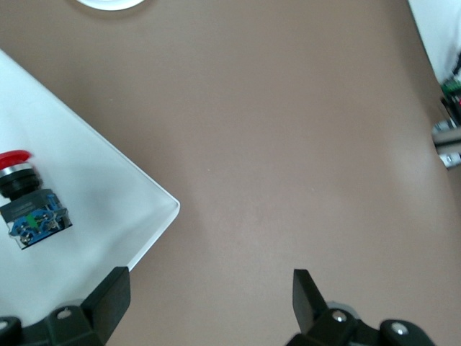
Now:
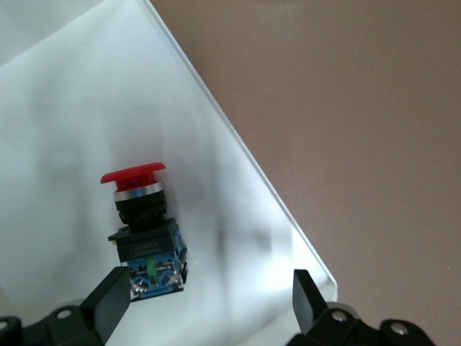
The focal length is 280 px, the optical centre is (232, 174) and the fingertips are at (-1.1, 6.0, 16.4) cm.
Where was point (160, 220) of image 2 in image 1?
[33, 188]
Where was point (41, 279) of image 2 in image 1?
out of view
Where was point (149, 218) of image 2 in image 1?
[21, 188]
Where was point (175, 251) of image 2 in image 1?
[47, 205]
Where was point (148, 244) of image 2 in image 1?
[24, 205]
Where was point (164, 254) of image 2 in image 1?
[38, 209]
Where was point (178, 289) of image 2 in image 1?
[56, 231]
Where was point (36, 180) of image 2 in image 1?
out of view
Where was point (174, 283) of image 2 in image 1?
[52, 228]
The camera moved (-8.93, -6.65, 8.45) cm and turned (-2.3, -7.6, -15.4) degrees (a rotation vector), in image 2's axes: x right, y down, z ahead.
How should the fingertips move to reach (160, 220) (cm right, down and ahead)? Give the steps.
In image 1: (33, 188)
Lens distortion: small
Without the rotation = (33, 188) rotated by (2.3, 7.6, 15.4) degrees = (88, 132)
Shift in y = 132 - 220 = -88 px
Pixels from centre = 132 - 174 = -42 px
Depth = (focal length * move down - pixels from centre * move ahead) / shift = (280 * (-6.65) - (-42) * 8.45) / (-88) = (-1862 - (-354.9)) / (-88) = -1507.1 / (-88) = 17.1 cm
Right of the camera = (x - centre x) * depth / focal length = (160 - 232) * 17.1 / 280 = -4.4 cm
Down from the camera = (y - centre y) * depth / focal length = (220 - 174) * 17.1 / 280 = 2.8 cm
Offset = (right, down, depth) - fingertips = (-4.4, 2.8, 17.1) - (-1.1, 6.0, 16.4) = (-3.3, -3.2, 0.7) cm
Between the fingers? no
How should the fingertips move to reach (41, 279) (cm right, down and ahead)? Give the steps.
In image 1: out of view, so can't triangulate
Depth: about 19.0 cm
Right of the camera: about -13.1 cm
Down from the camera: about 7.2 cm
Offset = (right, down, depth) - fingertips = (-13.1, 7.2, 19.0) - (-1.1, 6.0, 16.4) = (-12.0, 1.2, 2.6) cm
Between the fingers? no
